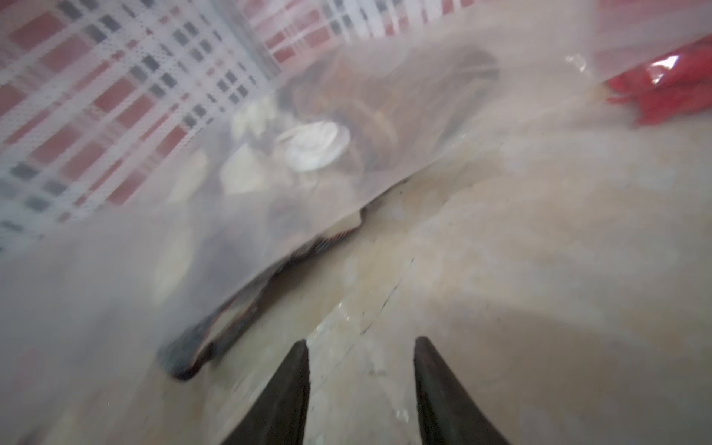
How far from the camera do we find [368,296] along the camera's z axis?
172 mm

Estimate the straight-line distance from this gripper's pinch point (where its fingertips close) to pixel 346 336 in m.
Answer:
0.07

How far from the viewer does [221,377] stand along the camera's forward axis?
0.642ft

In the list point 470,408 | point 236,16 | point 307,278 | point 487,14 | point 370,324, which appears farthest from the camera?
point 236,16

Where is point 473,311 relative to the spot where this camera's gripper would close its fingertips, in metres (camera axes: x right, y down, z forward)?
(0.063, -0.004, 0.041)

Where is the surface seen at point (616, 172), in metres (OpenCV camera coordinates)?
(0.145, -0.024, 0.139)

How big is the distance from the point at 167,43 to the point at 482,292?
67.8 centimetres

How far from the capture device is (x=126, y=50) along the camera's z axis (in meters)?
0.45

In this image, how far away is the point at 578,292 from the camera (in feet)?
0.39

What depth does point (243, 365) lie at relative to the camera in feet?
0.63

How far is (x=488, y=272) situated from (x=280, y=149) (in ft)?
0.59

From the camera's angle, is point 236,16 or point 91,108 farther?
point 236,16

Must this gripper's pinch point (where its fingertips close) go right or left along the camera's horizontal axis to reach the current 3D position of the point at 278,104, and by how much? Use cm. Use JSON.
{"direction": "left", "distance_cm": 8.9}

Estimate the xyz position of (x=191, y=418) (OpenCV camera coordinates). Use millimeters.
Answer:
(-124, 139, 186)

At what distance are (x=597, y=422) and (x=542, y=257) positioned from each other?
67mm

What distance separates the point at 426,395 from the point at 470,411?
0.02 meters

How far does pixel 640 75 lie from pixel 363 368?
0.813 ft

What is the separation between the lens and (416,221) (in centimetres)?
18.8

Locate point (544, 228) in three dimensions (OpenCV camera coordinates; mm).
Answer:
(106, 5, 141)

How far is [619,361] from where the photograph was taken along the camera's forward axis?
10.0 centimetres

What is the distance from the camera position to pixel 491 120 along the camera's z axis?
0.20 metres

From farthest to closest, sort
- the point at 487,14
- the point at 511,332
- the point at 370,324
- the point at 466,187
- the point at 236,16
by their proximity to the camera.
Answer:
the point at 236,16
the point at 487,14
the point at 466,187
the point at 370,324
the point at 511,332

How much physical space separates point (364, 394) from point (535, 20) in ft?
1.15

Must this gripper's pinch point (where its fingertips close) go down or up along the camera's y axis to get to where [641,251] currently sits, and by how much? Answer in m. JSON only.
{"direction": "up", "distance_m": 0.036}

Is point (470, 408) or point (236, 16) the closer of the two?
point (470, 408)

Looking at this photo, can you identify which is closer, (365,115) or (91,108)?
(365,115)

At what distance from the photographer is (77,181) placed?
1.385 ft
